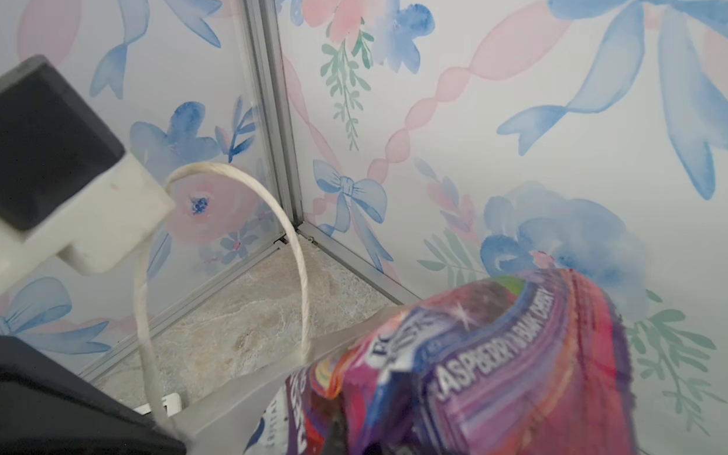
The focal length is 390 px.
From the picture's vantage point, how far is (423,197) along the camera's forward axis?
1.529ft

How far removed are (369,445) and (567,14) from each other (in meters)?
0.314

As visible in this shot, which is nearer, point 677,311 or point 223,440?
point 223,440

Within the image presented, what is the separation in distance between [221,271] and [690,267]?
580 millimetres

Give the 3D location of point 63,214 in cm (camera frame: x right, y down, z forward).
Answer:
(-7.4, -0.3, 9.5)

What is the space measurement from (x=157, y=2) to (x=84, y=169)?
0.408 metres

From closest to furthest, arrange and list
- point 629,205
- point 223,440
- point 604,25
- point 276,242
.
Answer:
point 223,440 → point 604,25 → point 629,205 → point 276,242

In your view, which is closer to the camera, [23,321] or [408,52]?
[408,52]

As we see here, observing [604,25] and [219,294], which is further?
[219,294]

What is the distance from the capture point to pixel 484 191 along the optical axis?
0.404 m

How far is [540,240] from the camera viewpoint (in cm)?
38.6

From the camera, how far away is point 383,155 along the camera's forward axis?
0.480 metres

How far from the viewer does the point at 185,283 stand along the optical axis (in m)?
0.588

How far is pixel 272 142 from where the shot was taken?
0.583 meters

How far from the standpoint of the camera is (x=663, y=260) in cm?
31.9

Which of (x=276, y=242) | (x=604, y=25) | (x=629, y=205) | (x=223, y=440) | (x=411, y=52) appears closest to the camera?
(x=223, y=440)

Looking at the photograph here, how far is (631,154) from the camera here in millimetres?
300

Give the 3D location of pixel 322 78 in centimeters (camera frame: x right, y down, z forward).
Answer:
(-5.4, -17.5, 48.9)

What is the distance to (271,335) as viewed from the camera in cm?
49.5

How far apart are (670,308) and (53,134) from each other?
41.4 cm

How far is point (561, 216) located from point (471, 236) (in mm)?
103

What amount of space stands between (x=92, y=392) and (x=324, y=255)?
1.476 ft

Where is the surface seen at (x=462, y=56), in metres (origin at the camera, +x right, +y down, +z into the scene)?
(0.087, -0.144, 0.352)
